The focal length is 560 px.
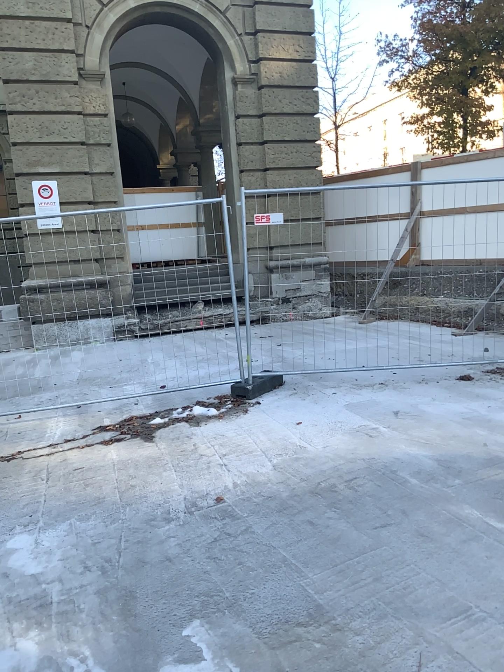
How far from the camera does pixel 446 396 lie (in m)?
4.92

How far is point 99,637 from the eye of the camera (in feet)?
7.39

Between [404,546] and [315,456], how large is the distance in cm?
124

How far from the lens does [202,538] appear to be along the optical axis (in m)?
2.93

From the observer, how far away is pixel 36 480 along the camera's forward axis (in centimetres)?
391

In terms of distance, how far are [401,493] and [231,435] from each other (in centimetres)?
166

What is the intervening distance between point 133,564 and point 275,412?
2408mm

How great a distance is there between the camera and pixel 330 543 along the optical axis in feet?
9.05

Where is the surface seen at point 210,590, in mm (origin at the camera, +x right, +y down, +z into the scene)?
(-182, 1165, 2477)

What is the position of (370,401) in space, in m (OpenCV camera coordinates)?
(1.07, 0.65, 4.97)

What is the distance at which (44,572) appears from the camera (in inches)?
109

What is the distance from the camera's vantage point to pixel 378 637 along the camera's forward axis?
208 cm

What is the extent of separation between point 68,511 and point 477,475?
2466mm

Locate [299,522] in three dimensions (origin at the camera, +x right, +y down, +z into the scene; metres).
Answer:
(0.26, 1.04, 3.00)

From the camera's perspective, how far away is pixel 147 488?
11.9 ft

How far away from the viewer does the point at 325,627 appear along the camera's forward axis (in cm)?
217

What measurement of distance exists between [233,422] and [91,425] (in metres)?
1.28
